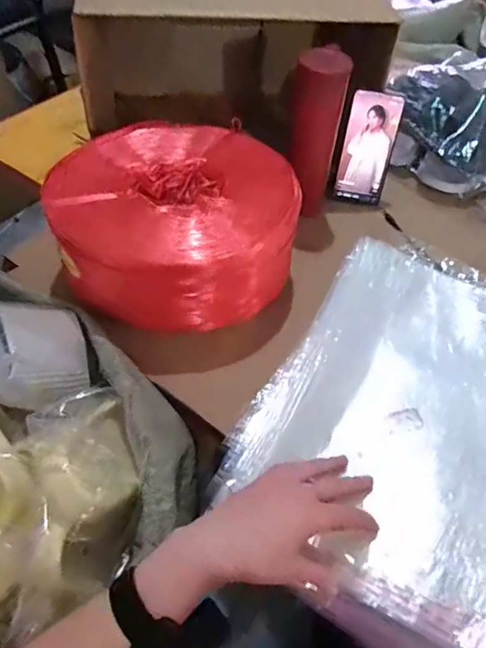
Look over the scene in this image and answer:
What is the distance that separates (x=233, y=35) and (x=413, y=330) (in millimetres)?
632

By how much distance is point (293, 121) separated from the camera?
0.653 m

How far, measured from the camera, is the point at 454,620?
1.261 ft

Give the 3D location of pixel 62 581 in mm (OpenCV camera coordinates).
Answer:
(-146, 209, 401)

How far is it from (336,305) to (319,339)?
0.173ft

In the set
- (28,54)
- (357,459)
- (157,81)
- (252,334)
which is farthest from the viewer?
(28,54)

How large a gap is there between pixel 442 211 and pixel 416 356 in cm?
32.9

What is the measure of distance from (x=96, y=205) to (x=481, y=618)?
0.534m

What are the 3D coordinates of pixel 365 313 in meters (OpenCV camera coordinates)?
(0.143, -0.012, 0.565)

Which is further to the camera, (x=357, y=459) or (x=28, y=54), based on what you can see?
(x=28, y=54)

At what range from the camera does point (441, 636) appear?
1.252 feet

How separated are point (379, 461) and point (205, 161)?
1.325 ft

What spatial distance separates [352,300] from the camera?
571mm

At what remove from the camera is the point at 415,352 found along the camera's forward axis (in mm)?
550

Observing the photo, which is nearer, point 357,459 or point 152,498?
point 152,498

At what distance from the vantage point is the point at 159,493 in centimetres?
43.5

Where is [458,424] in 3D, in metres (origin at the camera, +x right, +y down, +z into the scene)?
(0.224, 0.104, 0.498)

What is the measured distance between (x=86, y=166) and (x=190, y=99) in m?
0.403

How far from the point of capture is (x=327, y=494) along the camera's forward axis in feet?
1.376

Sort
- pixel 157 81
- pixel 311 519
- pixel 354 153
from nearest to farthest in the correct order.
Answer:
pixel 311 519
pixel 354 153
pixel 157 81

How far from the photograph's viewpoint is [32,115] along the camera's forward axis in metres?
0.878

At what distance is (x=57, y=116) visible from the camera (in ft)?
2.997

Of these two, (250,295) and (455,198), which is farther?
(455,198)
